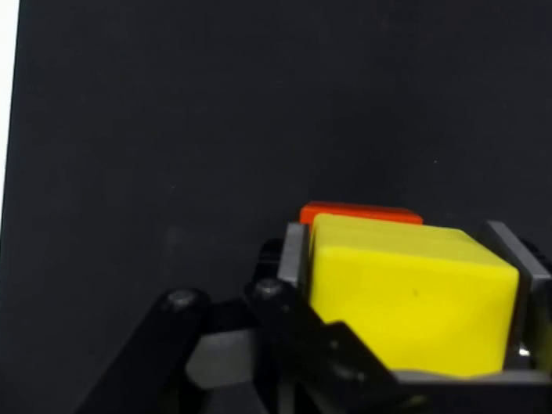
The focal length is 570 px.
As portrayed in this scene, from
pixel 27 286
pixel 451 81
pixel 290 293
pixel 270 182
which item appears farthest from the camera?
pixel 27 286

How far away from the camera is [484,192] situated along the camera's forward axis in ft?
0.91

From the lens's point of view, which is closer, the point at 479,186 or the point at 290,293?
the point at 290,293

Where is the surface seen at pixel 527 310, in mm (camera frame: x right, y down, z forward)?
(61, 25, 138)

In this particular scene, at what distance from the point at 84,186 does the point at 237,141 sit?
0.09m

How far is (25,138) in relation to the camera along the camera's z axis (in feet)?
1.02

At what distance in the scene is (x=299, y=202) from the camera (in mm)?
293

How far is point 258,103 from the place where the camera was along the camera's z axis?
0.29 meters

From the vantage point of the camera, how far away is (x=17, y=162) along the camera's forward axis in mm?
313

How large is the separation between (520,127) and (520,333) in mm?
159

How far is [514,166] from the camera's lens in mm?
274

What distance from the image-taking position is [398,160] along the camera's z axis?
28.2cm

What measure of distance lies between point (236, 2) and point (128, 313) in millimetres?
173

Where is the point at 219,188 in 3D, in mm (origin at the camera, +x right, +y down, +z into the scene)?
(-29, -10, 298)

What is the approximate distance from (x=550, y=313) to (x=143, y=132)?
0.763 ft

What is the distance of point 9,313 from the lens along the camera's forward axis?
32.7 cm

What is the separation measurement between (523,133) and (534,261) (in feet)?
0.48

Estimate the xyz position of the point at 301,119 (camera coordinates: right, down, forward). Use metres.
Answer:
(0.013, -0.044, 0.287)

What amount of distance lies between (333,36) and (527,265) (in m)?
0.17

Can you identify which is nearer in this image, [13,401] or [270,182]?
[270,182]

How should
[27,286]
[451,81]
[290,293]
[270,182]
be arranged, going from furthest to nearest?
1. [27,286]
2. [270,182]
3. [451,81]
4. [290,293]

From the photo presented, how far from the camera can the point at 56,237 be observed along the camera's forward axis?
316 mm

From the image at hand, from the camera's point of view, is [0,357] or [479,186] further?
[0,357]
